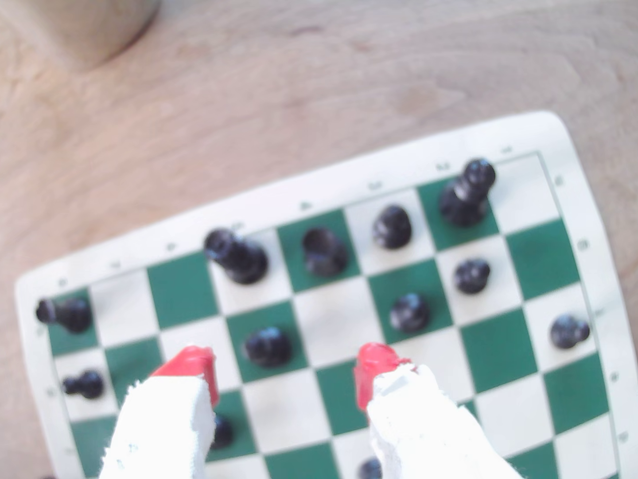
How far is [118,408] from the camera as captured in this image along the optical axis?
275 mm

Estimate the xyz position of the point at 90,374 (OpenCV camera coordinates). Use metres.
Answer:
(-0.127, 0.075, 0.273)

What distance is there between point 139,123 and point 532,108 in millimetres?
231

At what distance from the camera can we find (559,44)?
0.29 meters

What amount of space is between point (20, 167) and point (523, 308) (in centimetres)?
32.0

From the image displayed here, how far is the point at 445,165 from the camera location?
283mm

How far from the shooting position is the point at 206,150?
30.0cm

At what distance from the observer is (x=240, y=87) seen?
12.03 inches

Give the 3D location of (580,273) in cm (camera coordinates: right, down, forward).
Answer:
(14.1, 1.8, 26.4)

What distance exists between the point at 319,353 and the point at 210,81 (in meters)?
0.17

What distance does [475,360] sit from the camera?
0.860ft

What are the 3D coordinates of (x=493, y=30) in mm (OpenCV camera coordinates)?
(107, -129, 296)

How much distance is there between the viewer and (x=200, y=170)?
0.30 meters

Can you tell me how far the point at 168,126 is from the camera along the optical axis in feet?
1.00

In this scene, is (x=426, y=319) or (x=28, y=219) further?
(x=28, y=219)

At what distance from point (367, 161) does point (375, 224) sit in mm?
44

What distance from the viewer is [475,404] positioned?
0.845 ft

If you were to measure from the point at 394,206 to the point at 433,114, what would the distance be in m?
0.07

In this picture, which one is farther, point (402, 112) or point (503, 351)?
point (402, 112)

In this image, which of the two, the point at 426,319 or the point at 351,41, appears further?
the point at 351,41
